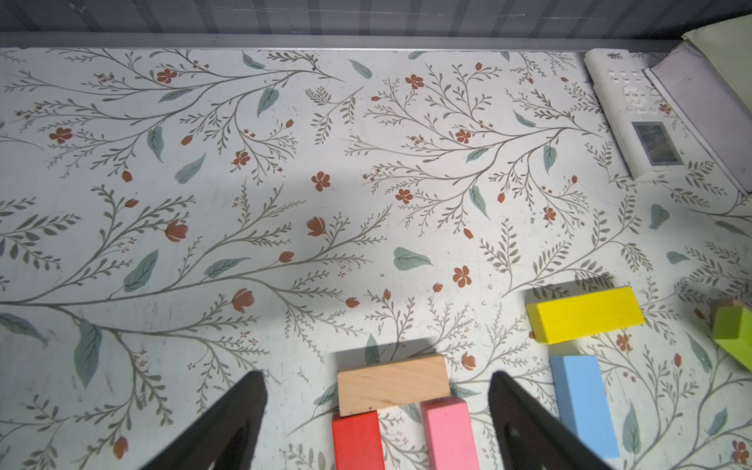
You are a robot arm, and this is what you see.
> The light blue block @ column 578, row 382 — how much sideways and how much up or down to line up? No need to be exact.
right by 15 centimetres / down by 9 centimetres
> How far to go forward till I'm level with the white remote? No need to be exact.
about 23 centimetres
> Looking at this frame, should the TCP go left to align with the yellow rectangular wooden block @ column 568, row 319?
no
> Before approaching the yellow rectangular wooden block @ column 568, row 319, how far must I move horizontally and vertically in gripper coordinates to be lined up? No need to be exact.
right by 15 centimetres / down by 6 centimetres
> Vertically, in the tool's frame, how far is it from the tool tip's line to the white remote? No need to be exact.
up by 6 centimetres
